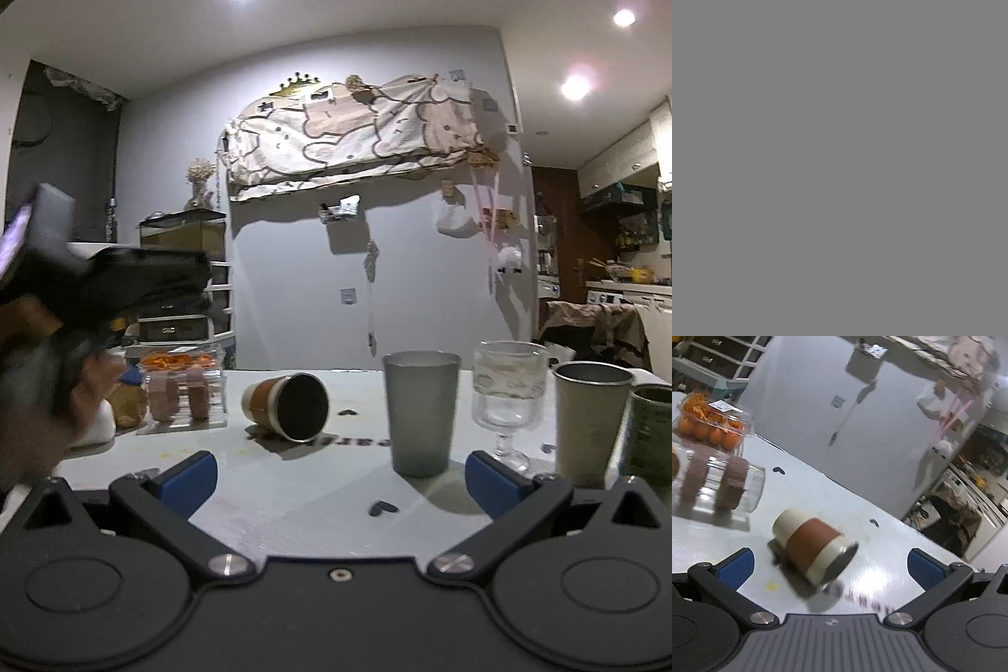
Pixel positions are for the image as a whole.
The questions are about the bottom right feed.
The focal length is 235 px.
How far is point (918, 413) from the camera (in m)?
1.058
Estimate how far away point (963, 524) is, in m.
1.239
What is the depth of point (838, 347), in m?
0.961
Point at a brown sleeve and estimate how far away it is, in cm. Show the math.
Pixel: (814, 547)
Edges: (792, 560), (826, 523)
Size in the image = √((826 - 792)² + (560 - 523)²) = 50 px
Physical size ≈ 6.4 cm
Distance = focal length · physical size / size in the image = 235 · 6.4 / 50 = 30.1 cm
